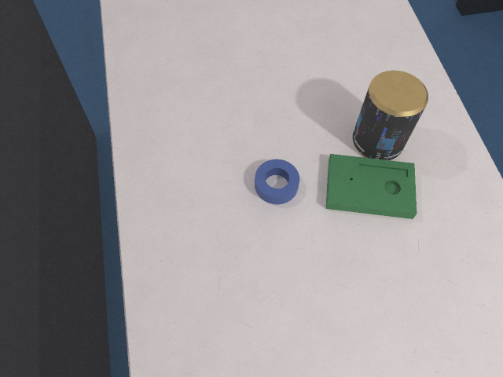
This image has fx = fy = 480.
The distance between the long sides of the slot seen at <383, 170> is 0.5 inches.
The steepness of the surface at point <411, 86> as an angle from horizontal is 0°.
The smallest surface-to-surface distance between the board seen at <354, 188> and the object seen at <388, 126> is 0.2 inches.
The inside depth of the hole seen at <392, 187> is 0.3 inches.
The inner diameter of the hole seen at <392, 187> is 0.8 inches.
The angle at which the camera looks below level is 61°.
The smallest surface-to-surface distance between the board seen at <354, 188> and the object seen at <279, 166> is 1.5 inches.
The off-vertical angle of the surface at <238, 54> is 90°.
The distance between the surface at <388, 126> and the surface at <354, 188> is 3.6 inches.
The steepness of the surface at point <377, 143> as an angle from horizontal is 90°.
